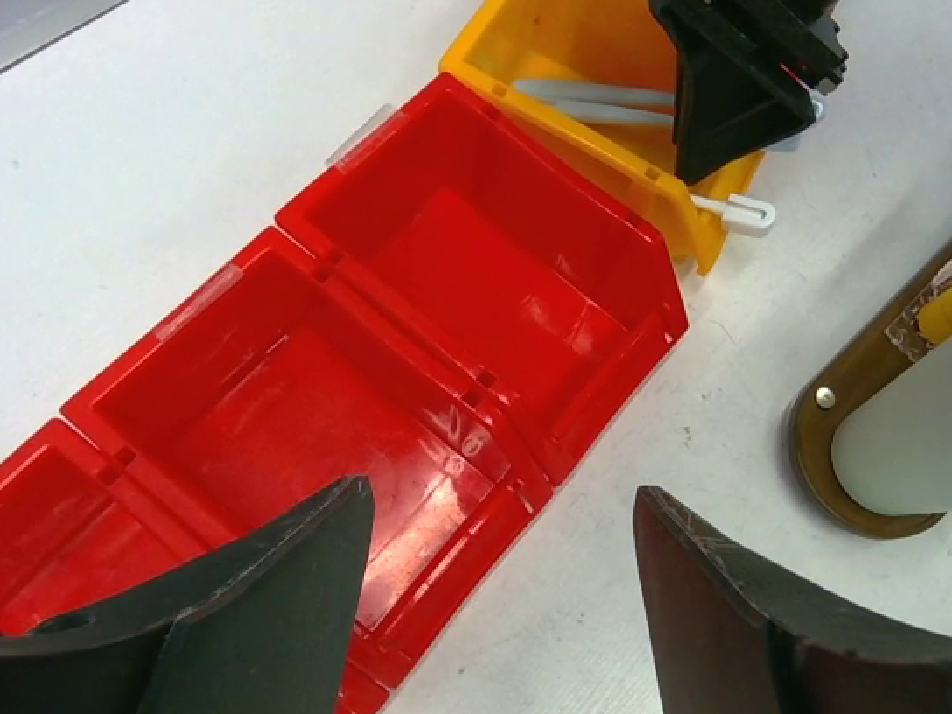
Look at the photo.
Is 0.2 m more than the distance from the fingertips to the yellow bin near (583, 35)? no
